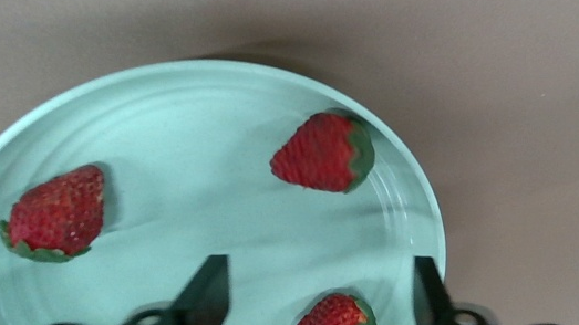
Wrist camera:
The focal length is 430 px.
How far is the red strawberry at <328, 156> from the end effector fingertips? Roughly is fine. 5cm
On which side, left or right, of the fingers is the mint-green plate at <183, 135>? left
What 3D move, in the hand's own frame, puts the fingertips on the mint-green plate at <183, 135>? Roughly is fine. 6cm left, then 5cm up, then 2cm forward
